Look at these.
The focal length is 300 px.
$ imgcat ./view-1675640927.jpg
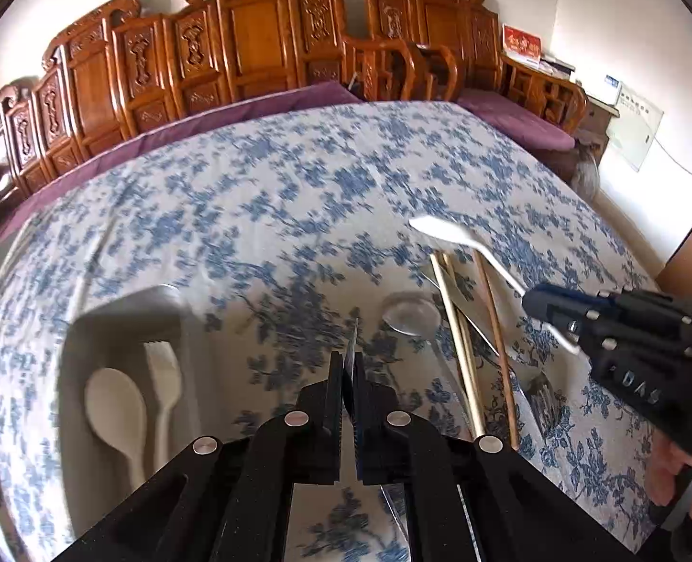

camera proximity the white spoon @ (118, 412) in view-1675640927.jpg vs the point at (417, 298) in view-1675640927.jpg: The white spoon @ (118, 412) in view-1675640927.jpg
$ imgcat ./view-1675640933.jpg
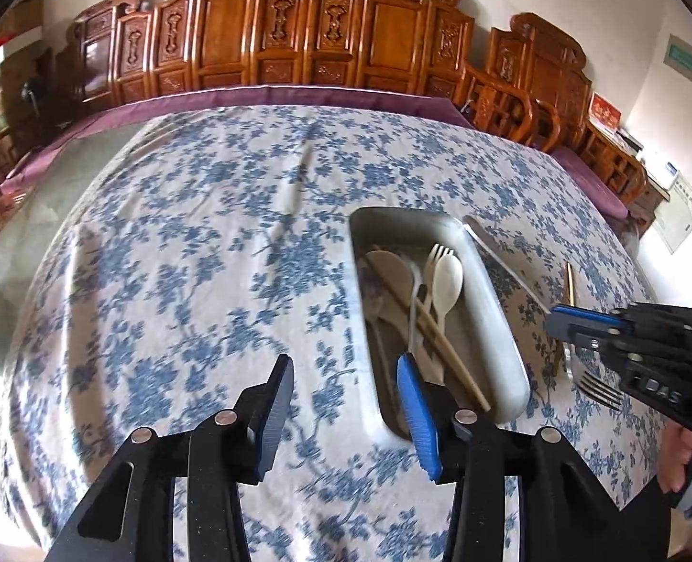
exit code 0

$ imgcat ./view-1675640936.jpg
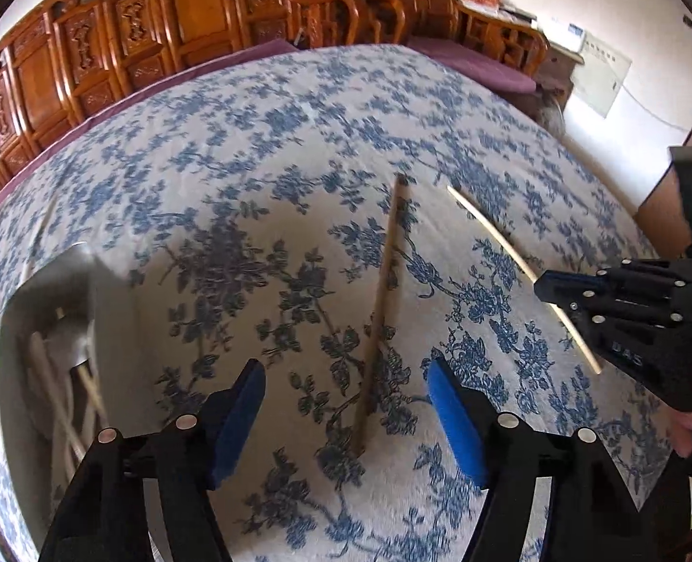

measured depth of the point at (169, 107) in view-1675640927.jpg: 82.8 centimeters
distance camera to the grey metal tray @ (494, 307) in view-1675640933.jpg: 22.6 centimeters
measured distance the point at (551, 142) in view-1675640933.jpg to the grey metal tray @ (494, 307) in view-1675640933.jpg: 83.6 centimeters
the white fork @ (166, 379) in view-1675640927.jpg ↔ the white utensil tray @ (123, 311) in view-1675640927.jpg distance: 6.0 centimeters
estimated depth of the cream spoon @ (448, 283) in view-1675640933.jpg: 27.5 centimeters
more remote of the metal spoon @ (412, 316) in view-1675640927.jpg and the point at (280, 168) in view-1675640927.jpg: The point at (280, 168) in view-1675640927.jpg
